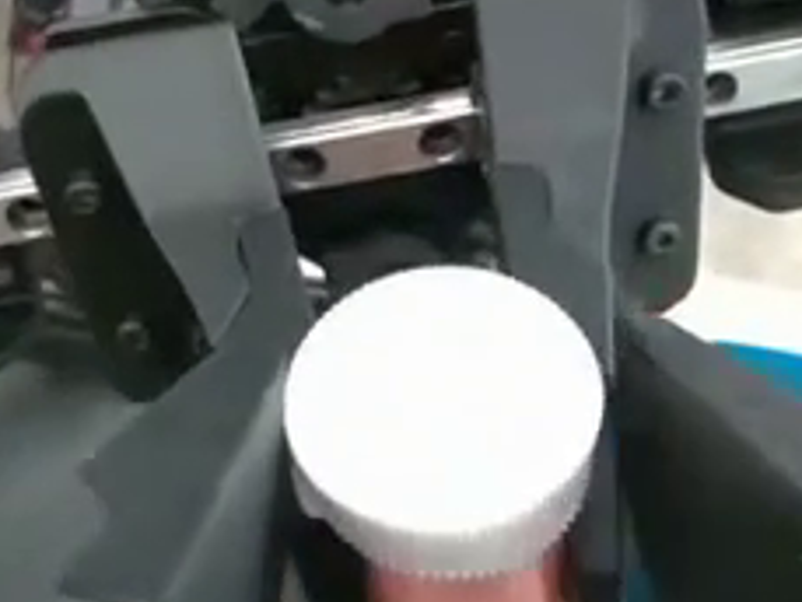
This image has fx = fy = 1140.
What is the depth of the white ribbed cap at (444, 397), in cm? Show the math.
Real size ≈ 2.5 cm
Endpoints: (444, 267), (444, 575)
Size in pixels = 575 - 267 = 308 px
Depth = focal length × real size / size in pixels = 1140 × 2.5 / 308 = 9.3 cm
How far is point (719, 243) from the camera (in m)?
2.775
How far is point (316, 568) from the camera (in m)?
0.102
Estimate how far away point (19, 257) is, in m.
0.182
